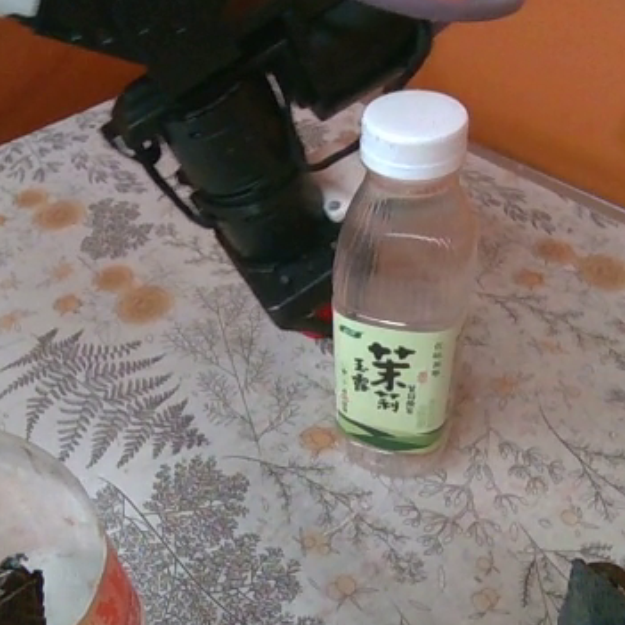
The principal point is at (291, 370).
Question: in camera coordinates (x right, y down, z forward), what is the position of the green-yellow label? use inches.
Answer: (1.8, 0.1, 12.6)

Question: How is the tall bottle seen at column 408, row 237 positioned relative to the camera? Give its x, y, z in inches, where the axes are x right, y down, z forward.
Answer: (1.8, -2.1, 10.8)

